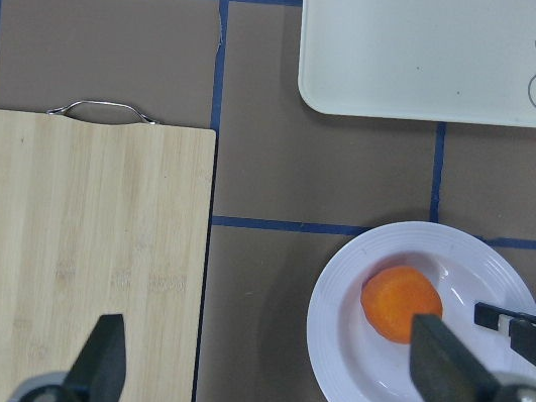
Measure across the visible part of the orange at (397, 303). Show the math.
Real span: about 7.1 cm
Edges: (371, 325), (428, 279)
Apparent span = sqrt((428 - 371)^2 + (325 - 279)^2) = 73 px
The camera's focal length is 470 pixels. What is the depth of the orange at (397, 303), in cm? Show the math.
Depth = focal length * real span / apparent span = 470 * 7.1 / 73 = 45.7 cm
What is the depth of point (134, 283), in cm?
48.1
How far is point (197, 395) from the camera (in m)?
0.49
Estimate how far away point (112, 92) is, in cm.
49.6
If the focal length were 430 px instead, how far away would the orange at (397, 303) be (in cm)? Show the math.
Depth = focal length * real span / apparent span = 430 * 7.1 / 73 = 41.8 cm
